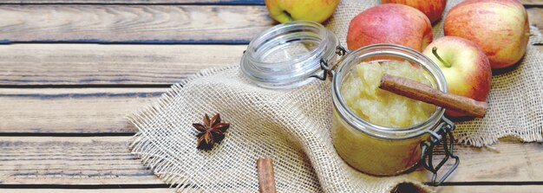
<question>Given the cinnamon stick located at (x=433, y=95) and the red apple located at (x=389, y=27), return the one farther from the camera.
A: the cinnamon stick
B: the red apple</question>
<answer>B</answer>
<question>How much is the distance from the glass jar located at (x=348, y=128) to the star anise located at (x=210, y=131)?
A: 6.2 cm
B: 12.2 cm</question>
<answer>B</answer>
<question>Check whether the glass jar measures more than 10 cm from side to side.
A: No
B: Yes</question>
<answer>A</answer>
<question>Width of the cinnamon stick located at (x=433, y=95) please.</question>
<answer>1.0 cm</answer>
